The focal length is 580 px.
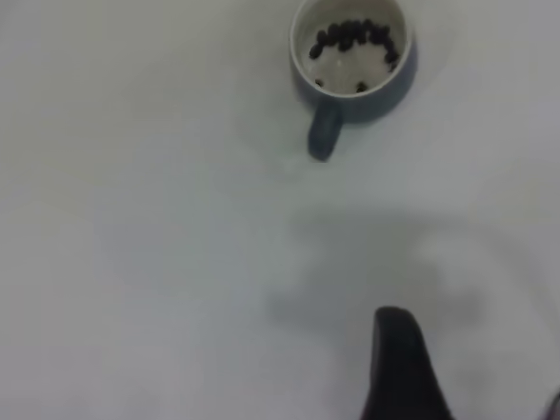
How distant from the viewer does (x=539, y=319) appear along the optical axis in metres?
0.45

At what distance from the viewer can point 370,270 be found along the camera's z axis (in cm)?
46.9

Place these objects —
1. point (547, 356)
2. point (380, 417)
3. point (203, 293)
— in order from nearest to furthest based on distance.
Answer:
point (380, 417), point (547, 356), point (203, 293)

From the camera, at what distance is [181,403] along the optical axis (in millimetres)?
496

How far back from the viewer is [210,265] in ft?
1.62

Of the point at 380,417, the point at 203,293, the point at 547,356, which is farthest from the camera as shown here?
the point at 203,293

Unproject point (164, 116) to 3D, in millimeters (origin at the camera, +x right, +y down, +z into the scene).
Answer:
(-99, -80, 505)

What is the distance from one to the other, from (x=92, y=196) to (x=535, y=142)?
14.49 inches

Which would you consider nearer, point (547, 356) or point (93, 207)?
point (547, 356)

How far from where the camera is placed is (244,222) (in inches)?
19.27

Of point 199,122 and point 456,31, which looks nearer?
point 456,31

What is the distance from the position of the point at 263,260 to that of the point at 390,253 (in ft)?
0.34

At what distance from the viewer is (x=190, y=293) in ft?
1.63

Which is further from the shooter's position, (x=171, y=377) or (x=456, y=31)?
(x=171, y=377)

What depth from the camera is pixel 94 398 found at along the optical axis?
51.0 centimetres

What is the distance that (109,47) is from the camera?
0.52 m

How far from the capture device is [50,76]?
52.5 cm

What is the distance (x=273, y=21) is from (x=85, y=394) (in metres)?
0.36

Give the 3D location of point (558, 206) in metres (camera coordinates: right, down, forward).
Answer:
(0.213, -0.003, 0.445)

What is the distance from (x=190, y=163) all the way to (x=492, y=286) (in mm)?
265

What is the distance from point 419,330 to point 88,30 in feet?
1.24

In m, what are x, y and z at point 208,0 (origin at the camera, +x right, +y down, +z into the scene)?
(-0.061, -0.178, 0.502)

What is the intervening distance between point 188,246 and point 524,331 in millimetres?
278
